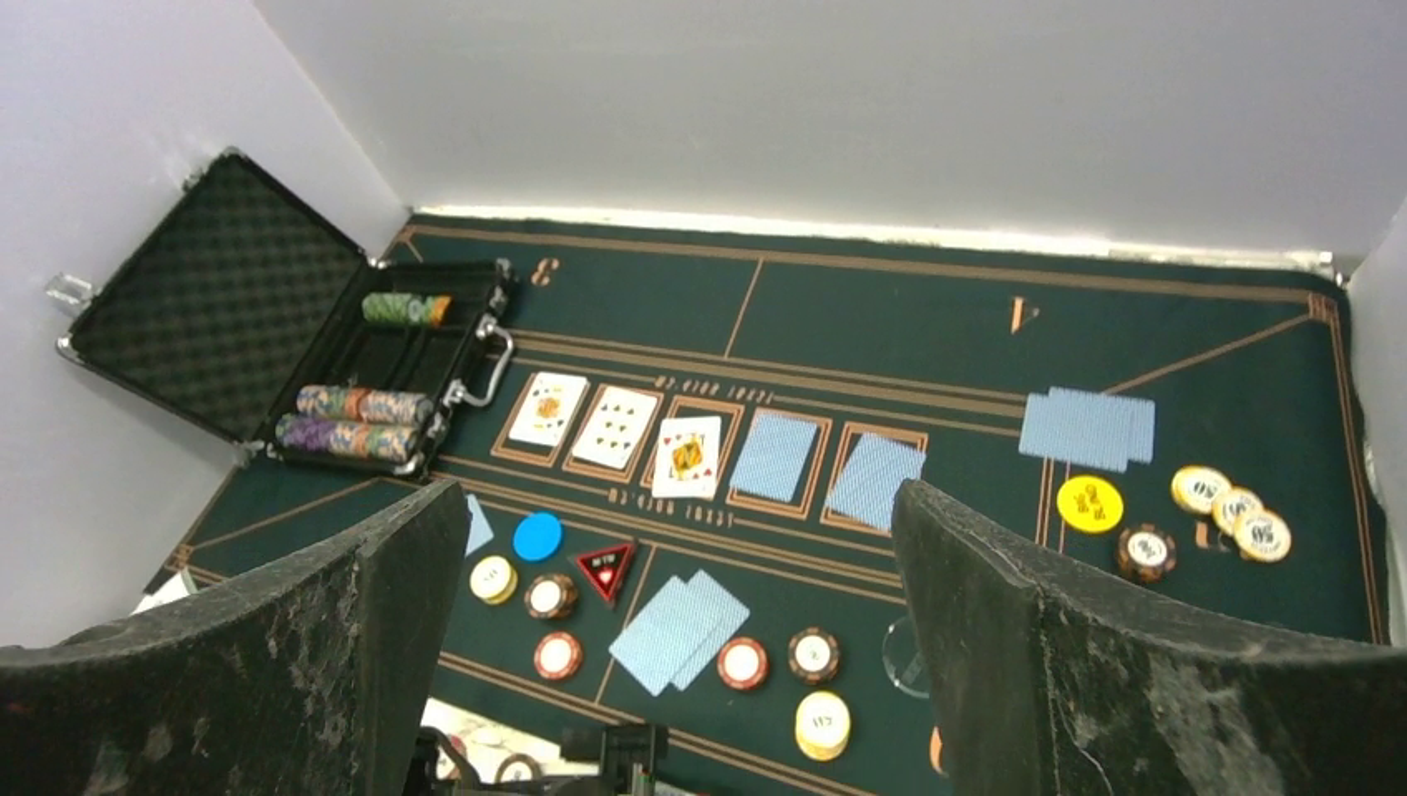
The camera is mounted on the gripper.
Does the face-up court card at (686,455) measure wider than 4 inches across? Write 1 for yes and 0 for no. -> 0
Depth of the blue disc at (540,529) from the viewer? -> 28.1 inches.
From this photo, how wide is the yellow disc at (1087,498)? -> 2.0 inches.
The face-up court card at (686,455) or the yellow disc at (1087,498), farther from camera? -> The face-up court card.
